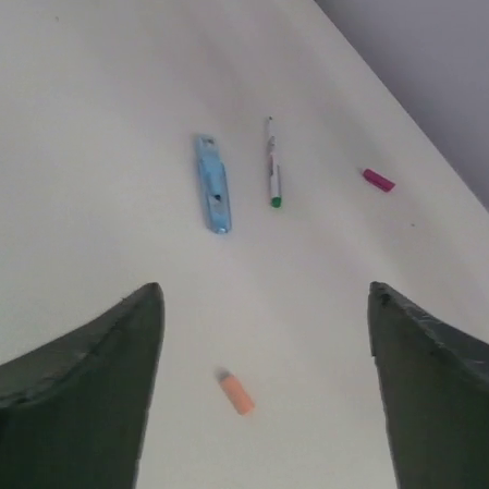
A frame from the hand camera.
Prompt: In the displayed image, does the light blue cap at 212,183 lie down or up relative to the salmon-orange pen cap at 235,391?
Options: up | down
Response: up

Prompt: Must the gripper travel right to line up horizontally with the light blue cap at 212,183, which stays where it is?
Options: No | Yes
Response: No

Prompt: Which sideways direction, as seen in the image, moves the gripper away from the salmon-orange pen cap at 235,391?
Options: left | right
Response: right

